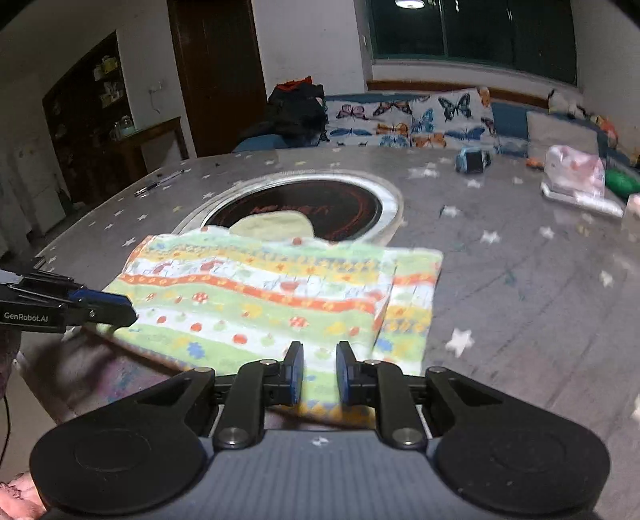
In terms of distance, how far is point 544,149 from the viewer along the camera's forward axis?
1398mm

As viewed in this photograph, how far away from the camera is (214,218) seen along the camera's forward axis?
15.96 inches

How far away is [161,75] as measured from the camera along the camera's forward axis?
83.36 inches

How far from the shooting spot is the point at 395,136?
171.6 centimetres

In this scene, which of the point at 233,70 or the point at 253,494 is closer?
the point at 253,494

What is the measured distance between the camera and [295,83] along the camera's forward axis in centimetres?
177.1

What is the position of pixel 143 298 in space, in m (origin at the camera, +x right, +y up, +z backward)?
(-0.158, -0.019, -0.233)

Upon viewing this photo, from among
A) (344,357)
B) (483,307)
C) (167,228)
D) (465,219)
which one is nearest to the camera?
(344,357)

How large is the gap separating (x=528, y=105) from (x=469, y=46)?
84.3 cm

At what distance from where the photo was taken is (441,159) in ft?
1.66

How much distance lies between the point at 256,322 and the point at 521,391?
0.18m

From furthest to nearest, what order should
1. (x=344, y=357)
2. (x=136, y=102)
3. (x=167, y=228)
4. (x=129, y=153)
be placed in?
(x=136, y=102) → (x=129, y=153) → (x=167, y=228) → (x=344, y=357)

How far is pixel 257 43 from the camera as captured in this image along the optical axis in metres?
1.78

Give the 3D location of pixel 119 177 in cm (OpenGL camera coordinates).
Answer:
(-265.5, 132.2, -310.8)

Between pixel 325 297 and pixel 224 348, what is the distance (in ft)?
0.26

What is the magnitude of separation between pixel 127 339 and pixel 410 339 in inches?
8.23

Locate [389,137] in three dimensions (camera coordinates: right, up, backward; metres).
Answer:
(0.453, 0.903, -1.729)

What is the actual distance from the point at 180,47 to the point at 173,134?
3.061ft

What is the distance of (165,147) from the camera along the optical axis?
8.577ft

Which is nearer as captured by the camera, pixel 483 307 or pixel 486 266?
pixel 483 307

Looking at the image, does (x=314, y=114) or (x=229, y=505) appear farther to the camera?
(x=314, y=114)

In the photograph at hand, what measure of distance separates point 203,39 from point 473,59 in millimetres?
2520

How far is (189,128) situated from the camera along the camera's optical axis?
2.44 m
